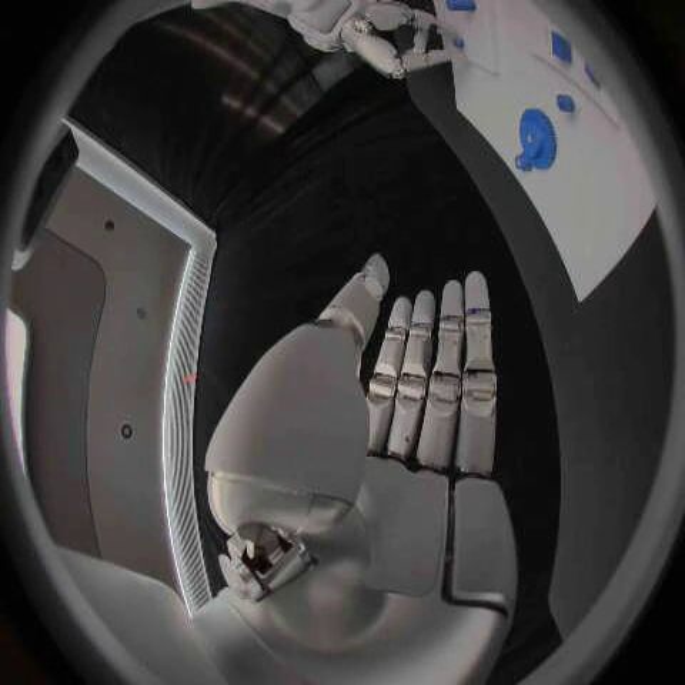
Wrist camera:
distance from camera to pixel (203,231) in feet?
4.7ft
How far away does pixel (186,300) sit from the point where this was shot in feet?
4.1ft
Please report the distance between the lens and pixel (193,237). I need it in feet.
4.4ft
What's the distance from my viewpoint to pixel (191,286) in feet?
4.3ft
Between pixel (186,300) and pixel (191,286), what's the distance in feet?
0.4ft
